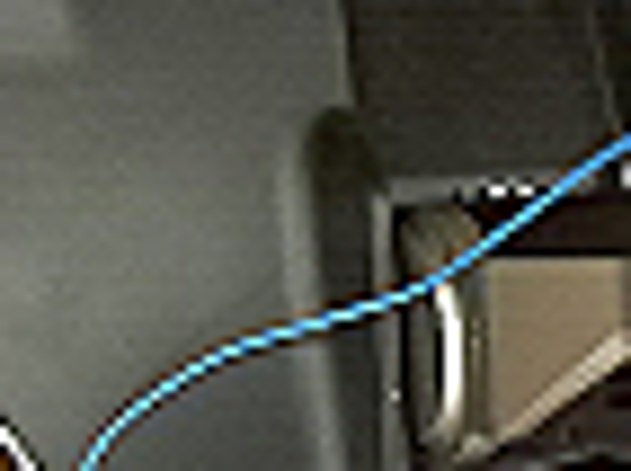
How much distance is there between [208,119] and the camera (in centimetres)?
42.6

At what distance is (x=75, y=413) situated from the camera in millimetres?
405

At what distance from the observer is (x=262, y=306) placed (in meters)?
0.42

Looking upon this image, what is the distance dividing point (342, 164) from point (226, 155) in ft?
0.19

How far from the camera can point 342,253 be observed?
410mm

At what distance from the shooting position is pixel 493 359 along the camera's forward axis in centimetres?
32.3

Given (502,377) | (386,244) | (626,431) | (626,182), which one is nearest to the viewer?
(626,431)

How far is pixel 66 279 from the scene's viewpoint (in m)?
0.41

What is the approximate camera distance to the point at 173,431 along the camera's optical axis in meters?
0.41

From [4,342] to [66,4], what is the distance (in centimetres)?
16.5

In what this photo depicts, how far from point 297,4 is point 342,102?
0.06m

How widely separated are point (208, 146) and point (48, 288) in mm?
101

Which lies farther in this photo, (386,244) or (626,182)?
(626,182)

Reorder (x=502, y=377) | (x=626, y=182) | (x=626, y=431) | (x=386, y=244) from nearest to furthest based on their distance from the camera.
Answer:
(x=626, y=431), (x=502, y=377), (x=386, y=244), (x=626, y=182)

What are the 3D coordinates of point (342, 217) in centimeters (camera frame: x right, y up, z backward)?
(1.4, 0.9, -41.4)

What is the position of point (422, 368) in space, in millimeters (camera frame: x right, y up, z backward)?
(48, -60, -362)

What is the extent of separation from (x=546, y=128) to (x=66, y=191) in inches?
10.82

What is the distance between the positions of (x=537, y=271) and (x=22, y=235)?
0.816ft

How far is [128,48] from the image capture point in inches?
16.67

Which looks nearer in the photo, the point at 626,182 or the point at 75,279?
the point at 75,279

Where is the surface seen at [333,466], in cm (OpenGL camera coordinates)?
(1.0, -11.5, -41.1)

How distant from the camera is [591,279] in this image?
26.1cm
